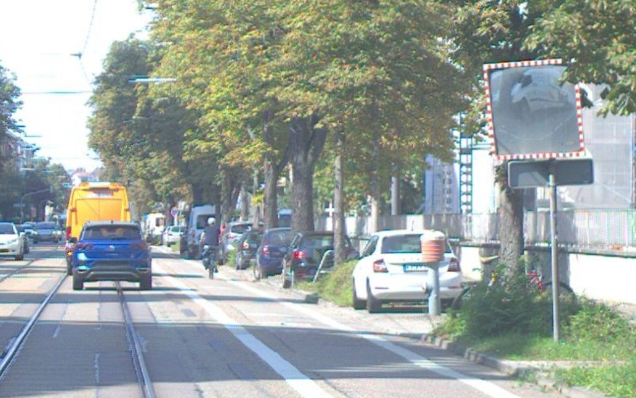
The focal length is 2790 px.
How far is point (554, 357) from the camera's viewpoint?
105ft

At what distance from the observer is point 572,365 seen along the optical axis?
30.4m

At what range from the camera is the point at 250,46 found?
2907 inches

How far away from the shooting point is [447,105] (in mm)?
55680

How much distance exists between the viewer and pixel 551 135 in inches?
1283

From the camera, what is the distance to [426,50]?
5483 cm

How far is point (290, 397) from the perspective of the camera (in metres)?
24.9
